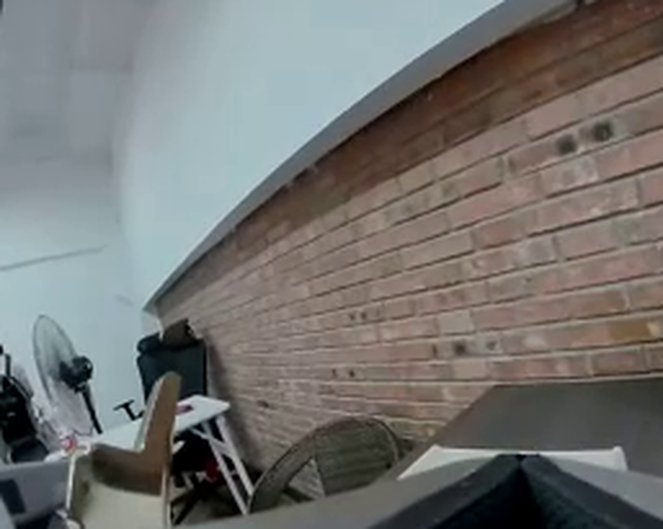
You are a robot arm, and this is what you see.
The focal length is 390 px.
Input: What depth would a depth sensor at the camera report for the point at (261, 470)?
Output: 2.51 m
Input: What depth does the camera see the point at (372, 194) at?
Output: 1.02 m
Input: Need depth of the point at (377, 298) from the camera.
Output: 1.09 m
